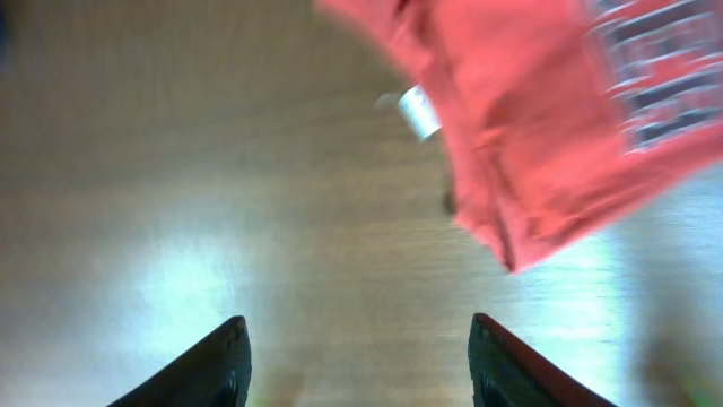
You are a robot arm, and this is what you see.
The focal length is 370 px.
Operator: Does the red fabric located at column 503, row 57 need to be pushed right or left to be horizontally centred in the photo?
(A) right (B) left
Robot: B
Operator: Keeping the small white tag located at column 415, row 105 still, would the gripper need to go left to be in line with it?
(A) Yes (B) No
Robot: B
